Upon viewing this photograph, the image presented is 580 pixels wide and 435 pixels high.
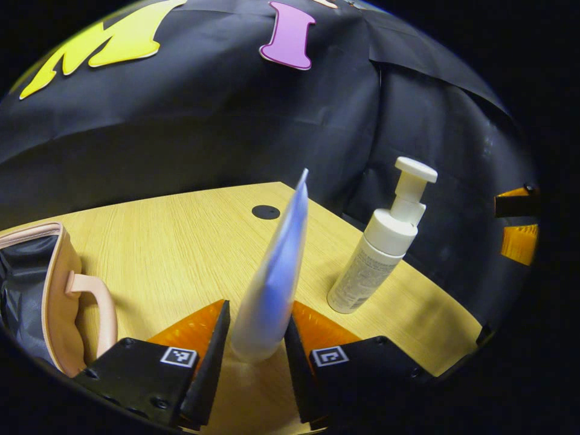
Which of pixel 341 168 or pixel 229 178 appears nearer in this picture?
pixel 229 178

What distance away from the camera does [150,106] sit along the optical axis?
20.4cm

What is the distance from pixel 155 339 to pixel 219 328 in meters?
0.039

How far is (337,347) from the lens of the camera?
0.224ft

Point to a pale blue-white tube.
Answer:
[275, 278]

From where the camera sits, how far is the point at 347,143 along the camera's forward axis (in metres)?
0.516

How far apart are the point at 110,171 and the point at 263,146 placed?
317mm

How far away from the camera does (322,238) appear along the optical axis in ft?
1.009

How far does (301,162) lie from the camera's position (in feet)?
1.518

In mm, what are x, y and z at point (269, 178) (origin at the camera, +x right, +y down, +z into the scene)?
(-46, -105, 444)

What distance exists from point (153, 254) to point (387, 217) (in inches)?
10.54

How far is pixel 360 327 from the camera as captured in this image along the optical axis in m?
0.181

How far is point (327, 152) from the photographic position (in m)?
0.491

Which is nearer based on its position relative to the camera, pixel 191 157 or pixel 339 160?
pixel 191 157

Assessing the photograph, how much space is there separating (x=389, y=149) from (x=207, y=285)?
23.82 inches

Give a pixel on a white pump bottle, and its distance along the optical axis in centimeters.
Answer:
[378,248], 15.3 centimeters

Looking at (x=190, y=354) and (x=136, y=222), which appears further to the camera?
(x=136, y=222)

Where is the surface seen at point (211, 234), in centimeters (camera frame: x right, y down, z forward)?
(-11.2, 2.8, 25.8)

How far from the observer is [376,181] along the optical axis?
0.557 meters
